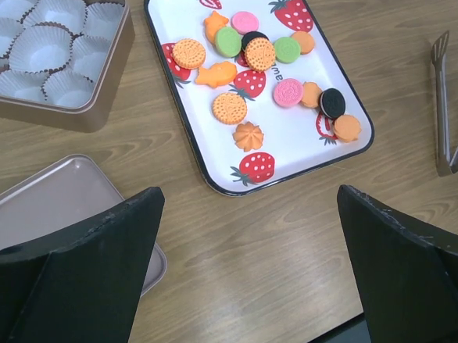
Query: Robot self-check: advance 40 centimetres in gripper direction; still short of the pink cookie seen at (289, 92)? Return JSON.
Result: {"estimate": false}
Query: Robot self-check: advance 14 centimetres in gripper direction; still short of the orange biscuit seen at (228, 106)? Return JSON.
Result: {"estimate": true}
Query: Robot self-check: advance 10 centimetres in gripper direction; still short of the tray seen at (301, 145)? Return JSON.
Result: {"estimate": true}
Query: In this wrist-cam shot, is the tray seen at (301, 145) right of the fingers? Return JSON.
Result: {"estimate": true}
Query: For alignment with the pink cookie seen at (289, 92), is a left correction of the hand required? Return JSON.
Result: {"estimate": false}
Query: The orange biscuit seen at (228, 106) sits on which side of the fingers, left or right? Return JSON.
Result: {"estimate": "left"}
